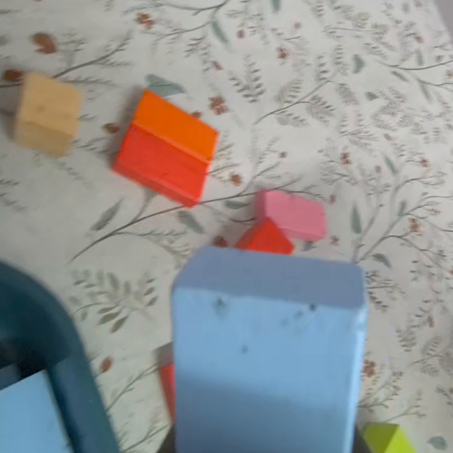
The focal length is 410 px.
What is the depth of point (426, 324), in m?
0.38
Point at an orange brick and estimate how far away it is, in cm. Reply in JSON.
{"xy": [159, 118], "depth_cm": 27.1}
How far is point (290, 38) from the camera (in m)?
0.40
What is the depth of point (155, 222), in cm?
26.2
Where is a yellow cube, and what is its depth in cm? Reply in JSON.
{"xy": [388, 443], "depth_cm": 28.5}
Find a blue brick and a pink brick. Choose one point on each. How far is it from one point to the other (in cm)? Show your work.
Blue brick: pixel (270, 315), depth ≈ 5.9 cm
Pink brick: pixel (298, 215), depth ≈ 31.3 cm
Difference in the image plane ≈ 2.2 cm
Depth difference = 31.3 − 5.9 = 25.4 cm
Total distance = √(difference in the image plane² + depth difference²) = √(2.2² + 25.4²) = 25.5 cm
